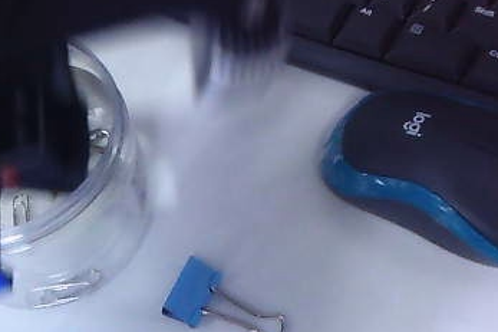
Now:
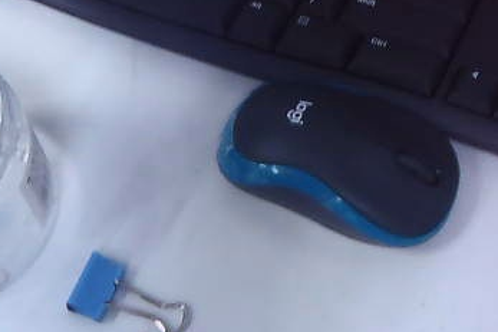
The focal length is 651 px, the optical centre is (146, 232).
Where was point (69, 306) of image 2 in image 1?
[165, 310]
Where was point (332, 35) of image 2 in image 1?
[447, 45]
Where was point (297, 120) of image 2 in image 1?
[414, 132]
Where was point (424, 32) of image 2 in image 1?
out of view
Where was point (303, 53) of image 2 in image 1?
[415, 63]
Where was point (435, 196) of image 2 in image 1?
out of view
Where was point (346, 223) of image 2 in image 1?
[461, 241]
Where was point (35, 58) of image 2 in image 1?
[131, 58]
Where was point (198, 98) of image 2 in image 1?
[299, 105]
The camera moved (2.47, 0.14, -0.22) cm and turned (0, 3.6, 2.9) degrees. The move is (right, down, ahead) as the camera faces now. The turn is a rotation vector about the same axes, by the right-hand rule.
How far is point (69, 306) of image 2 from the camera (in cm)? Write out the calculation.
Same point in image 1: (165, 310)
Lens distortion: small
Without the rotation = (165, 310) rotated by (0, -3.6, -2.9) degrees = (128, 310)
Disparity in x = 128 − 69 = 59 px
Pixels from centre = 128 − 146 = -18 px
Depth = (focal length × move right − pixels from centre × move ahead) ÷ disparity = (651 × 2.47 − (-18) × (-0.22)) ÷ 59 = (1607.97 − 3.96) ÷ 59 = 1604.01 ÷ 59 = 27.2 cm
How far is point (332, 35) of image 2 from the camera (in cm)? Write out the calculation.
Same point in image 1: (447, 45)
Lens distortion: small
Without the rotation = (447, 45) rotated by (0, -3.6, -2.9) degrees = (389, 36)
Disparity in x = 389 − 332 = 57 px
Pixels from centre = 389 − 146 = 243 px
Depth = (focal length × move right − pixels from centre × move ahead) ÷ disparity = (651 × 2.47 − 243 × (-0.22)) ÷ 57 = (1607.97 − (-53.46)) ÷ 57 = 1661.43 ÷ 57 = 29.1 cm
